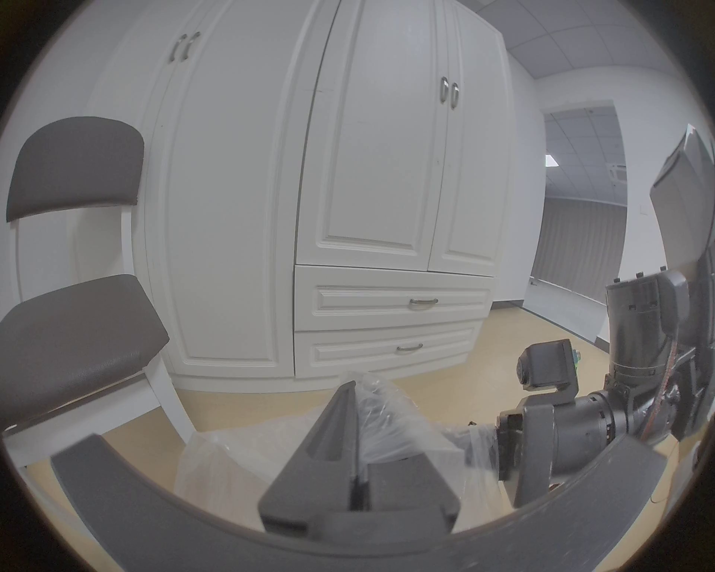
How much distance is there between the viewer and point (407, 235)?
0.534 m

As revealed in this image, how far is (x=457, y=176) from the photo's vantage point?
522 mm

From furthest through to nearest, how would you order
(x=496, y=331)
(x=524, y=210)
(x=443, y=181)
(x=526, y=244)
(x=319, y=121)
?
(x=526, y=244) → (x=524, y=210) → (x=496, y=331) → (x=443, y=181) → (x=319, y=121)

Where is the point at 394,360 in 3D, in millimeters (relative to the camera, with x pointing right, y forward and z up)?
(136, 672, -267)

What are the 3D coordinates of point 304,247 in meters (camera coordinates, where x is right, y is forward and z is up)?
(-0.127, 0.457, 0.097)

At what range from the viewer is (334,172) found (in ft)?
1.380

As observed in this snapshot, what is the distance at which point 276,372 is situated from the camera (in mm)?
544

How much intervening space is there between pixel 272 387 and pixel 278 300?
0.325m

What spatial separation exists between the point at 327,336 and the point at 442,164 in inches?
24.49

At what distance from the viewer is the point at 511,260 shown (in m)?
1.535

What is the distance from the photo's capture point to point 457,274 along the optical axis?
63.3 cm

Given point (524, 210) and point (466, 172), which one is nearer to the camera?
point (466, 172)

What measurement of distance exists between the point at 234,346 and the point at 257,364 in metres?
0.089

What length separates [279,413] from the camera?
50.6 cm

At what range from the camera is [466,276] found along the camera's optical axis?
64.4 centimetres

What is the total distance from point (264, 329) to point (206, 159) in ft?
1.472

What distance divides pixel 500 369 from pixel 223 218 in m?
1.264

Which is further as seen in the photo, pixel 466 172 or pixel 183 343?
pixel 466 172

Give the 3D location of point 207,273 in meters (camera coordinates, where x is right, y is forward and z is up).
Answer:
(-0.367, 0.400, 0.033)

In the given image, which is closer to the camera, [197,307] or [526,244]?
[197,307]

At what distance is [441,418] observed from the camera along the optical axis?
544 millimetres

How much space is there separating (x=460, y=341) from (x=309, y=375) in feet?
2.100

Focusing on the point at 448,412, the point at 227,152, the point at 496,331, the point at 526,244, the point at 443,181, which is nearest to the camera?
the point at 227,152
